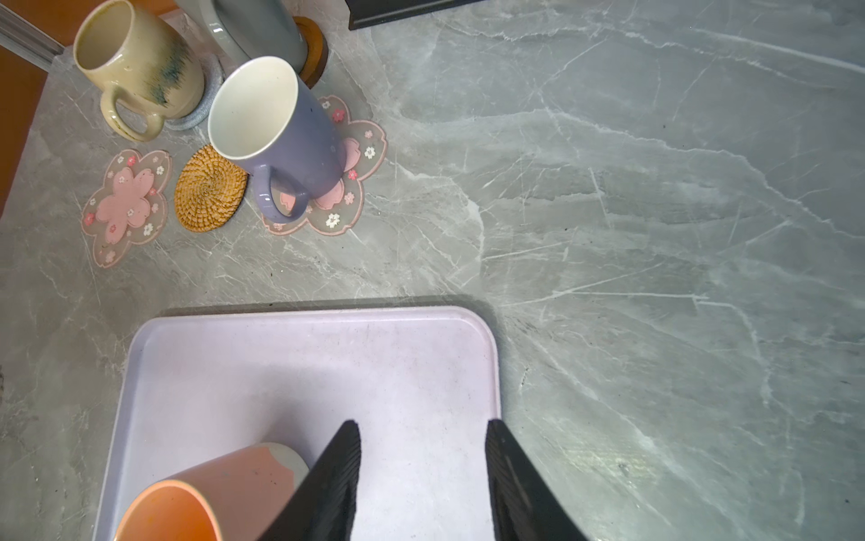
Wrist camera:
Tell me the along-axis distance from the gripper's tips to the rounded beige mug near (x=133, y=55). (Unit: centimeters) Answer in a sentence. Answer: In the pointing direction, the distance still to close between the jaws and the rounded beige mug near (x=133, y=55) is 29.9 cm.
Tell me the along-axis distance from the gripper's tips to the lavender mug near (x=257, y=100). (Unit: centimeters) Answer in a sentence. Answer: In the pointing direction, the distance still to close between the jaws and the lavender mug near (x=257, y=100) is 24.3 cm.
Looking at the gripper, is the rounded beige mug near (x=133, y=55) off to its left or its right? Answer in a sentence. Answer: To grasp the rounded beige mug near (x=133, y=55), the jaws have to slide left.
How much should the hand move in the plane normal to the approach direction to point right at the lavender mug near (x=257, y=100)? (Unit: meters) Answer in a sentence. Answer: To center the lavender mug near (x=257, y=100) on the tool axis, the gripper moves 0.153 m to the left and 0.089 m up.
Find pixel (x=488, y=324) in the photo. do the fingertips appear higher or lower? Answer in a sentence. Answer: In the photo, the fingertips appear lower than pixel (x=488, y=324).
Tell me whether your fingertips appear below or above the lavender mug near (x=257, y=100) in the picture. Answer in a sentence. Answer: In the picture, the fingertips are below the lavender mug near (x=257, y=100).
